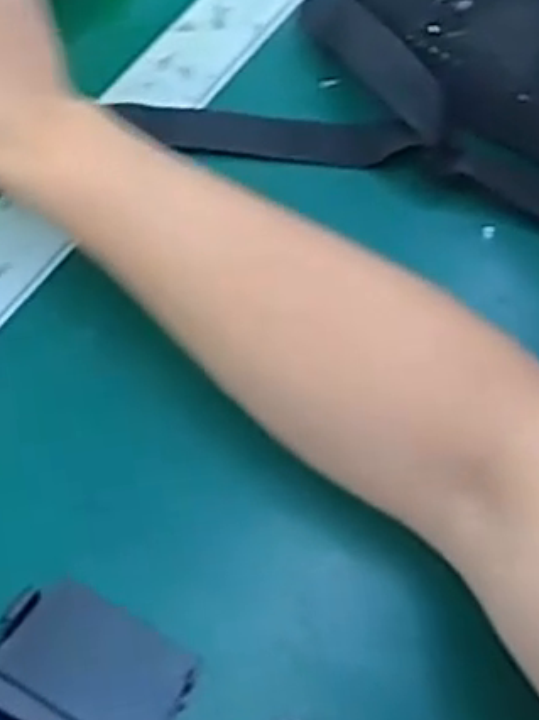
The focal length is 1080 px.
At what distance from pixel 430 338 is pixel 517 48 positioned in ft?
0.68

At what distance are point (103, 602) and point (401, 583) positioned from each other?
11.1 centimetres

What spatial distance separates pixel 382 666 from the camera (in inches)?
15.46

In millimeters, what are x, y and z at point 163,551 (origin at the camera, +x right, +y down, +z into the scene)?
(-40, 72, 403)

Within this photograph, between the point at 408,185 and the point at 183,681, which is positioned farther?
the point at 408,185

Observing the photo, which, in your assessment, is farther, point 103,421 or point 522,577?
point 103,421

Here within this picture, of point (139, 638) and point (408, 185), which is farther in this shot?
point (408, 185)

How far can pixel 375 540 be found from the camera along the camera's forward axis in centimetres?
41.6

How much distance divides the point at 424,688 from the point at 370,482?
0.248ft

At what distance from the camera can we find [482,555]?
362mm

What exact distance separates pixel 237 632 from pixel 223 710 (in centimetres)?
3.0

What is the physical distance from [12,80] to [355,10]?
0.18 metres

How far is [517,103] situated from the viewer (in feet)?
1.64

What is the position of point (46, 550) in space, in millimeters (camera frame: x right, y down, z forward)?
(-82, 70, 391)

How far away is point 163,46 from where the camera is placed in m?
0.53

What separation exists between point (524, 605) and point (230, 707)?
10.8cm

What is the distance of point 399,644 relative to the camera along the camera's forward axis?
1.304 ft

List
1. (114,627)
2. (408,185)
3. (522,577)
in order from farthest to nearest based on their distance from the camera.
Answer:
(408,185) > (114,627) > (522,577)

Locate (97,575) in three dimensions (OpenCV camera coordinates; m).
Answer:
(-0.063, 0.079, 0.392)

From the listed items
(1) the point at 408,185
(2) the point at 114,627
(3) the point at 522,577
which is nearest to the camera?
(3) the point at 522,577

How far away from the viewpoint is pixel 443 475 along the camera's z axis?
0.37 m

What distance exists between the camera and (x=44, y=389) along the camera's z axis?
0.41 metres

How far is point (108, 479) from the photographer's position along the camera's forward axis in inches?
16.11
